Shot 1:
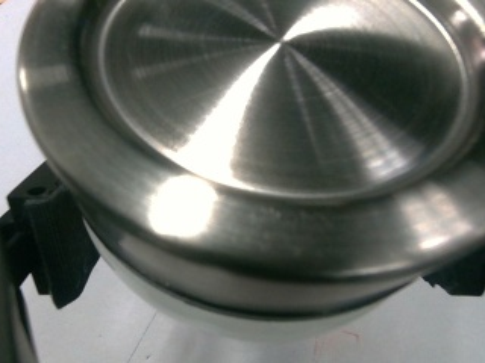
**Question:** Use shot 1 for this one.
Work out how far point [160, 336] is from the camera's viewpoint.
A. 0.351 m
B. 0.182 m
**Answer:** B. 0.182 m

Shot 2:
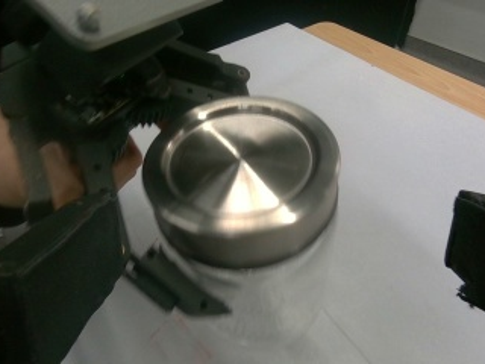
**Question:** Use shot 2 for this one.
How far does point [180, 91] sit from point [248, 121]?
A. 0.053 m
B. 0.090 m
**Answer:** A. 0.053 m

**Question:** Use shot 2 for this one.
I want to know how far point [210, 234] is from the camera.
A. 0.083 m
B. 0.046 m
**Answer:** A. 0.083 m

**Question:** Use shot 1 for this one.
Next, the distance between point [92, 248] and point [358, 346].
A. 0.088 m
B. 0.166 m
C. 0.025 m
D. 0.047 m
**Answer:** B. 0.166 m

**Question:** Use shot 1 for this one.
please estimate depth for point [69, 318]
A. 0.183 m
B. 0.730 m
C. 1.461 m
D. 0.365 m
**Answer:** A. 0.183 m

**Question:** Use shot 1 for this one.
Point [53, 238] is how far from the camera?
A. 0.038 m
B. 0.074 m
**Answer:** B. 0.074 m

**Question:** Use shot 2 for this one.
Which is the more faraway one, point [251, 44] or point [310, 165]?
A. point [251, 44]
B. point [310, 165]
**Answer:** A. point [251, 44]

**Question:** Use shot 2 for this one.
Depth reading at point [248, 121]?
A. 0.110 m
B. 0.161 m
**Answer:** A. 0.110 m

